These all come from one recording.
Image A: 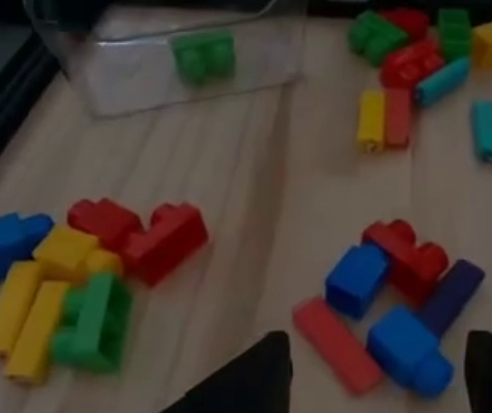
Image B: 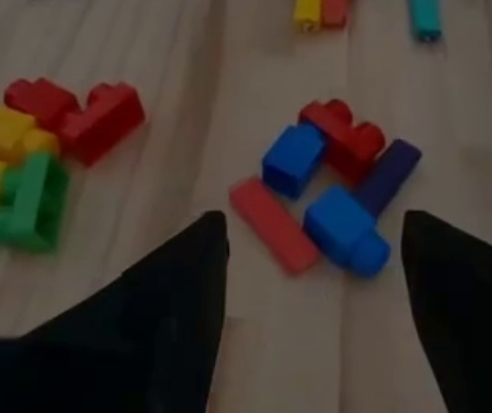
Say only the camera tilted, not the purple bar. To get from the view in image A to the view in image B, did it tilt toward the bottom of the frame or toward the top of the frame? toward the bottom of the frame
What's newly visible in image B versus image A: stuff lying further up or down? down
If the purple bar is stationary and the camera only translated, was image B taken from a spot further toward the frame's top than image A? no
